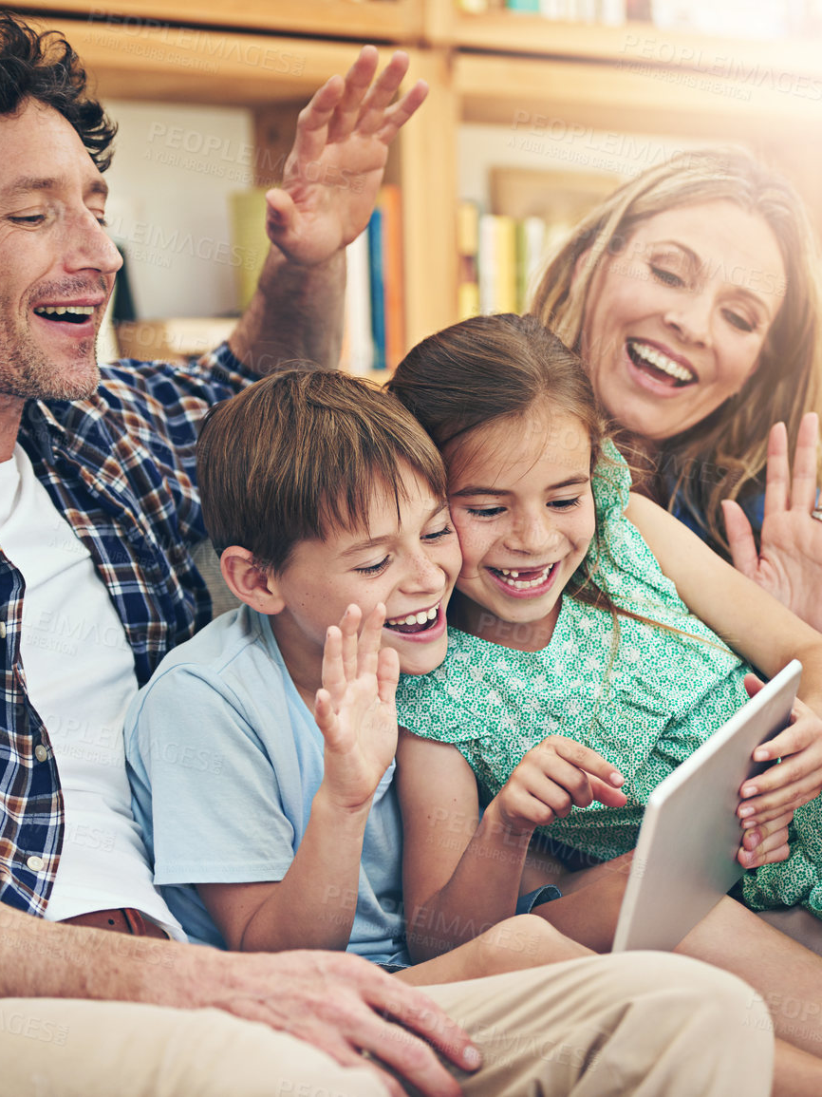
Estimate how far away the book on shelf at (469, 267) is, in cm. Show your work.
Opposite edges: (468, 200), (467, 318)
Actual size ~ 21.8 cm
Size in the image = sqrt((468 - 467)**2 + (318 - 200)**2) = 118 px
Focal length ~ 1320 px
Distance from the camera = focal length * actual size / size in the image = 1320 * 21.8 / 118 = 243.9 cm
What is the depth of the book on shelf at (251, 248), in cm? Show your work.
Opposite edges: (241, 190), (248, 307)
Actual size ~ 21.2 cm
Size in the image = sqrt((248 - 241)**2 + (307 - 190)**2) = 117 px
Distance from the camera = focal length * actual size / size in the image = 1320 * 21.2 / 117 = 239.2 cm
